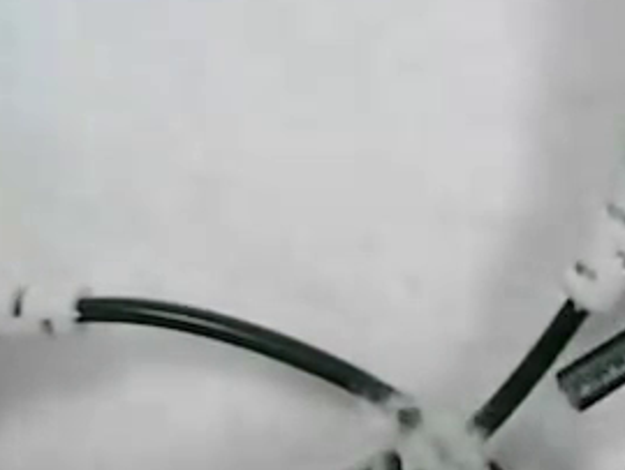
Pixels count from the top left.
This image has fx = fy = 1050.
The depth at the point at (322, 119) is 14.9 centimetres.
The Euclidean distance from the point at (172, 285) to the point at (392, 33) measures 4.7 centimetres.
As the crow flies, the point at (218, 267) to the point at (149, 450) is 2.8 centimetres.
